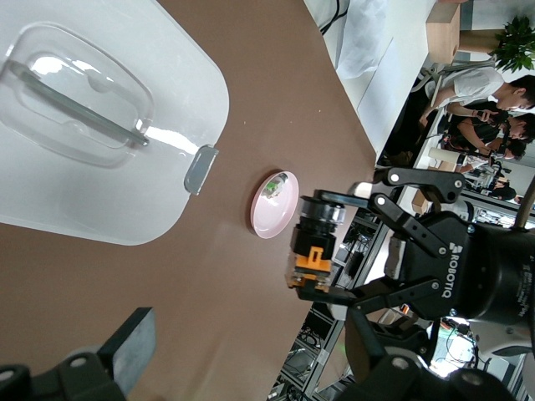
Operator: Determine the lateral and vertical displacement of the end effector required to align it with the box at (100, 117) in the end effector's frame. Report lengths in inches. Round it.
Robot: 5 inches left, 5 inches up
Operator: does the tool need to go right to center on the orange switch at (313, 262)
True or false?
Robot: true
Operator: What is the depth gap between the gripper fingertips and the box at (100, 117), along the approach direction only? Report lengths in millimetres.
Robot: 130 millimetres
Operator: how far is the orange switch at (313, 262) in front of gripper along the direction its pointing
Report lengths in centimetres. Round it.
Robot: 7 centimetres
